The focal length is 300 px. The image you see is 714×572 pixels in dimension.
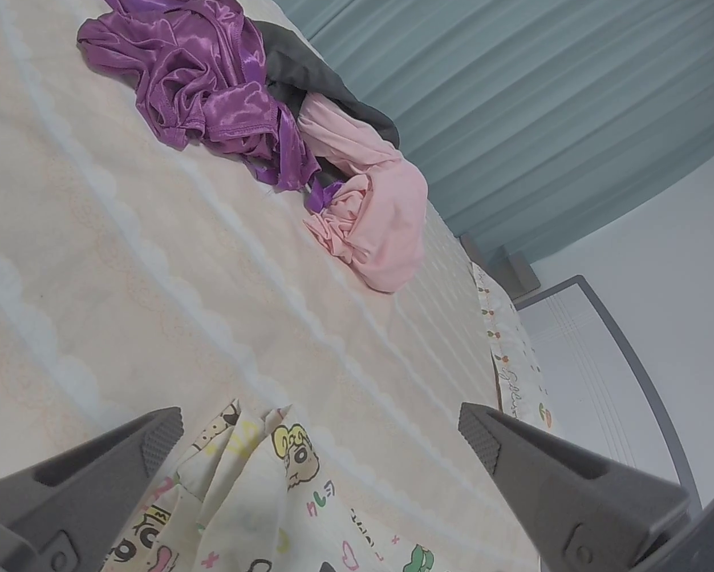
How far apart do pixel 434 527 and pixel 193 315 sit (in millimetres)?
314

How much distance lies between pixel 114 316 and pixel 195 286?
0.181 feet

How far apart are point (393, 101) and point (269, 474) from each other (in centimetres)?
148.0

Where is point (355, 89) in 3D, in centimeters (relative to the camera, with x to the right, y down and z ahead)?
(1.1, -92.2, 123.1)

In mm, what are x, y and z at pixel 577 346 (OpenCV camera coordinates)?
(863, 242, 1019)

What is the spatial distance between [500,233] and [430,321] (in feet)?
4.217

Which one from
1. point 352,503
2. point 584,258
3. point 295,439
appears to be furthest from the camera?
point 584,258

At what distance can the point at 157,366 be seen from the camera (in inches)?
5.06

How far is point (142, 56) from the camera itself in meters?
0.163

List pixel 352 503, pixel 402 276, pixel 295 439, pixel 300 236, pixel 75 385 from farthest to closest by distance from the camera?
1. pixel 402 276
2. pixel 300 236
3. pixel 352 503
4. pixel 295 439
5. pixel 75 385

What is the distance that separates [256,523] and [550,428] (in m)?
0.818

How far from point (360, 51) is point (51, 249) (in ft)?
4.831

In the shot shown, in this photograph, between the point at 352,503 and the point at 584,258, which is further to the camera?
the point at 584,258

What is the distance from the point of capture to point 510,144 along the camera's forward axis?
126.8 cm

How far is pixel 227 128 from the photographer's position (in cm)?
21.5

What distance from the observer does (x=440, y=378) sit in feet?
1.402

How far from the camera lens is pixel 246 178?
0.824 ft

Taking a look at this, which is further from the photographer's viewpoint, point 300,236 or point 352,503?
point 300,236

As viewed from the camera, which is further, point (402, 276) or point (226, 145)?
point (402, 276)

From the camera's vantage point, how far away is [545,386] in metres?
0.983

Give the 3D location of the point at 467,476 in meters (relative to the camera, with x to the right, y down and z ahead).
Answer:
(0.160, 0.266, 0.370)

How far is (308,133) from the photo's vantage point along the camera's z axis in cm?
30.7

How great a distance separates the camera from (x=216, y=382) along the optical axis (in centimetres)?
15.3
